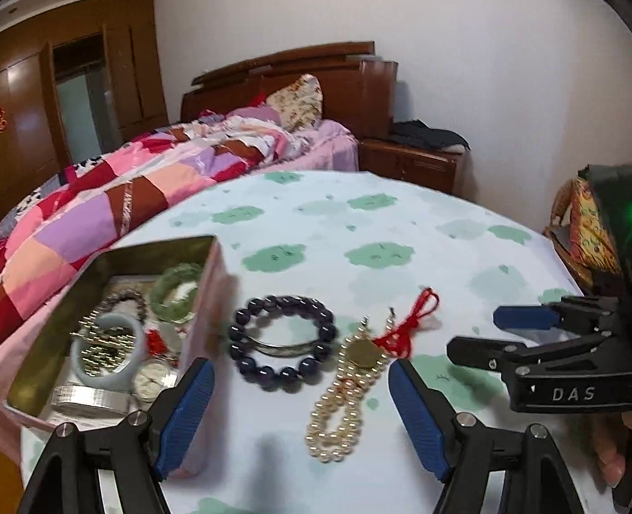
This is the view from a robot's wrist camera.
Between the bench @ (455, 257) and point (395, 483), the nearer to the camera turns out to be point (395, 483).
The camera is separated from point (453, 288) by twenty-three centimetres.
Between point (503, 419) and point (66, 364), the greater distance from the camera belongs to point (66, 364).
The vector from the bench @ (455, 257) to point (201, 150) has a length of one hundred five centimetres.
Of point (492, 254) and point (201, 150), the more distant from the viewpoint is point (201, 150).
